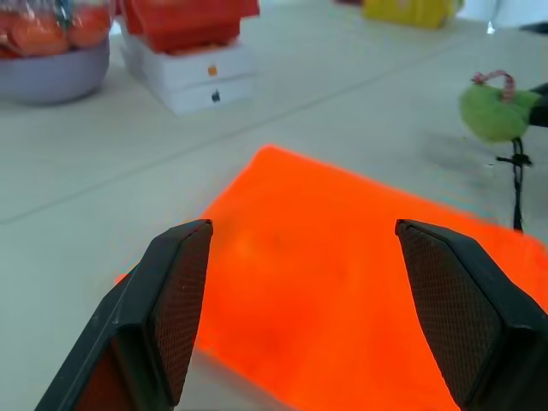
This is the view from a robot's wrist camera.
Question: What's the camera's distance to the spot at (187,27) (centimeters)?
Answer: Approximately 31.4 centimeters.

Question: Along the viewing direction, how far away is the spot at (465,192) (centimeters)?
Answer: Approximately 26.2 centimeters.

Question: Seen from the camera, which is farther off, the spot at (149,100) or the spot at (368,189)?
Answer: The spot at (149,100).

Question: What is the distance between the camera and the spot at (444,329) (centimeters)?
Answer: Approximately 7.6 centimeters.

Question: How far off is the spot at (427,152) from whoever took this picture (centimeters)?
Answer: Approximately 30.3 centimeters.

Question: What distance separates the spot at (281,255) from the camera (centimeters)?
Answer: Approximately 19.9 centimeters.

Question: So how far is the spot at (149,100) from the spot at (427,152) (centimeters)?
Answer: Approximately 29.7 centimeters.

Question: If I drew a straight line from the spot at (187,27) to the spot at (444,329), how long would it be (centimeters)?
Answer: Approximately 33.0 centimeters.

